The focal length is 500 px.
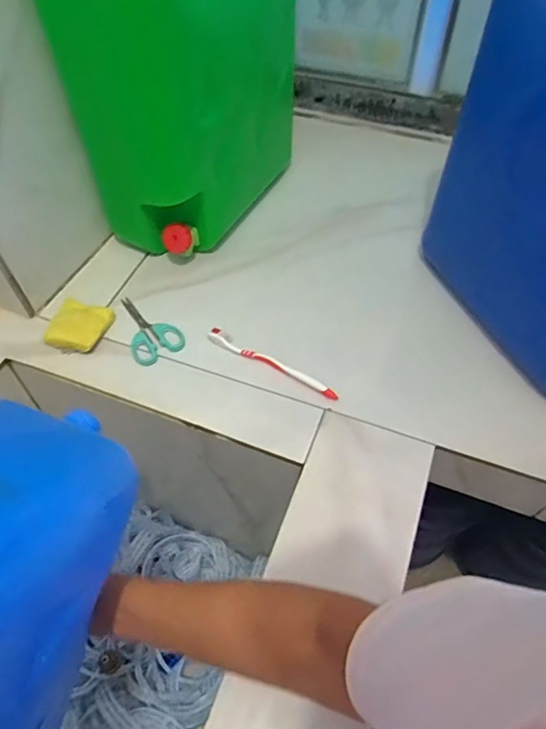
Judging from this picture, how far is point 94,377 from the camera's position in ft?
2.016

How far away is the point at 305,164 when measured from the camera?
98.4 cm

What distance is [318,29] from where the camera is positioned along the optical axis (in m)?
0.837

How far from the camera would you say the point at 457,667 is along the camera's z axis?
219mm

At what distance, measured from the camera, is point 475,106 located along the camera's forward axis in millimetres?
526

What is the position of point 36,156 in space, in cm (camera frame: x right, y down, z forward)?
(-28.2, -24.8, 59.8)

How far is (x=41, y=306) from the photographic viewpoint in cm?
67.3

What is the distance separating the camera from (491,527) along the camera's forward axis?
1.068 meters

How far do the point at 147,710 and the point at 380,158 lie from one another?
981 mm

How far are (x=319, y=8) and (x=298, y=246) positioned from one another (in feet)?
1.292

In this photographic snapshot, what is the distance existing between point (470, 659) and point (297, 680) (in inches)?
7.25

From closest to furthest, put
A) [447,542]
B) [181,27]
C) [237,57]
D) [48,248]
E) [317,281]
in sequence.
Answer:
[181,27]
[237,57]
[48,248]
[317,281]
[447,542]

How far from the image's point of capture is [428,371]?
747 millimetres

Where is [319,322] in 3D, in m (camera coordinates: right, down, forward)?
(0.079, -0.070, 0.839)

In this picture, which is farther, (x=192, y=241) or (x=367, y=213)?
(x=367, y=213)

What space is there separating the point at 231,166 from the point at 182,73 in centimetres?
13.6

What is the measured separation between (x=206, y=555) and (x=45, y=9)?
735 mm

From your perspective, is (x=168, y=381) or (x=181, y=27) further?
(x=168, y=381)

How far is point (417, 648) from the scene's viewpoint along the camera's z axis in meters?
0.248

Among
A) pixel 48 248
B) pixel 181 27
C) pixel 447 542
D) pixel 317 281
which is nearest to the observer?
pixel 181 27

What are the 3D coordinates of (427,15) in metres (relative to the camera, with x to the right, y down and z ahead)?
(0.237, -0.536, 0.770)

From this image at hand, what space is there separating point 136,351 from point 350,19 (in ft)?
2.126
